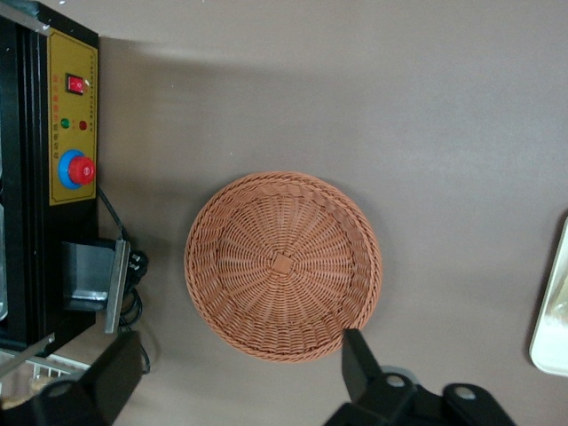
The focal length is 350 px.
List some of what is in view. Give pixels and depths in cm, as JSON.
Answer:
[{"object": "basket", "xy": [281, 264], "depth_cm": 54.5}]

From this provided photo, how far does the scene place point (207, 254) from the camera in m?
0.545

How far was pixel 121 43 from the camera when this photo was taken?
20.97 inches

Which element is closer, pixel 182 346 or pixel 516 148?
pixel 516 148

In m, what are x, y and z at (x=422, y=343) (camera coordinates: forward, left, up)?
(0.551, -0.218, -0.203)

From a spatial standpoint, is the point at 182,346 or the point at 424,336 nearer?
the point at 424,336

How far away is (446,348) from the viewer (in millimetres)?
547

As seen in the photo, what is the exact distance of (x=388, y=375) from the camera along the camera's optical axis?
10.9 centimetres

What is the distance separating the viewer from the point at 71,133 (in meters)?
0.494

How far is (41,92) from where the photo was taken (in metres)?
0.436

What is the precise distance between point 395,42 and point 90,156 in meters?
0.490

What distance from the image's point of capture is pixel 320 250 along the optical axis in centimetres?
53.3

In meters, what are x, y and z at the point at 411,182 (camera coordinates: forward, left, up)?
(0.511, -0.186, 0.052)

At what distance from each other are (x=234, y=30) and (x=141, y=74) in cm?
16.2

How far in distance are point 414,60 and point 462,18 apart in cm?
8.0

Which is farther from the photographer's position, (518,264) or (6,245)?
(518,264)

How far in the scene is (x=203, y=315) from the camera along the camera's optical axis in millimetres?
535

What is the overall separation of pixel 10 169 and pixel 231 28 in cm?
35.8
